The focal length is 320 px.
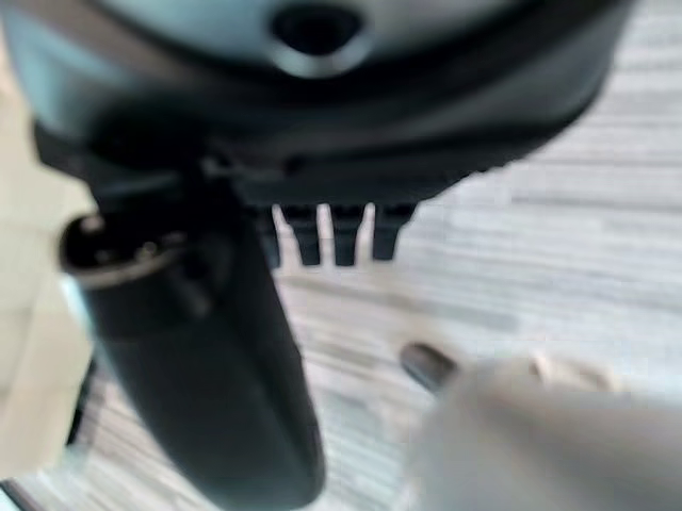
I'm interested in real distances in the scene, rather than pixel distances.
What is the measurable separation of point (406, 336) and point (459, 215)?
251 mm

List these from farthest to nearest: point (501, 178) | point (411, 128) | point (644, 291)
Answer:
point (501, 178)
point (644, 291)
point (411, 128)

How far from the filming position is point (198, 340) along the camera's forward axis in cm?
6.9

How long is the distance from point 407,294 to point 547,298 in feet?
0.754

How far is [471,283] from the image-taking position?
58.0cm

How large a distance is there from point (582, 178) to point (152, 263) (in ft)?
2.170

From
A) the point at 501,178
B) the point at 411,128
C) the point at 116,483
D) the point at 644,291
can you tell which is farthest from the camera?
the point at 116,483

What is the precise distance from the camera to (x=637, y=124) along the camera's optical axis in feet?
1.689

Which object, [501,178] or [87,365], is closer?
[501,178]

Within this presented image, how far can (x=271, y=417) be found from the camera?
8.7 cm

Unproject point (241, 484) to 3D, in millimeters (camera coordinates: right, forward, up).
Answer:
(-28, 93, -64)

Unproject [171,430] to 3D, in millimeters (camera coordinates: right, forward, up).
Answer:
(-41, 79, -41)

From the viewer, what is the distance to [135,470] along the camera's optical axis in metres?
0.860

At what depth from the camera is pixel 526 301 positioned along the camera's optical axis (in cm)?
53.9

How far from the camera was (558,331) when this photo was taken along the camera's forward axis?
51.4 centimetres

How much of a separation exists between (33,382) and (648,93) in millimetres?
1390

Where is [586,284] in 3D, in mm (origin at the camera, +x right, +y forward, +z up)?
(390, 510, -30)

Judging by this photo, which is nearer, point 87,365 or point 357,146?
point 357,146

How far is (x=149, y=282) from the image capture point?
0.062m

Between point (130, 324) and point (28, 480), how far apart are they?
1573mm

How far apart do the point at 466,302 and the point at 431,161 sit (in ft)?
1.836

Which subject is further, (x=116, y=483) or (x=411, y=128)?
(x=116, y=483)

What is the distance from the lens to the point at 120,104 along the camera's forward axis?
5.2 centimetres
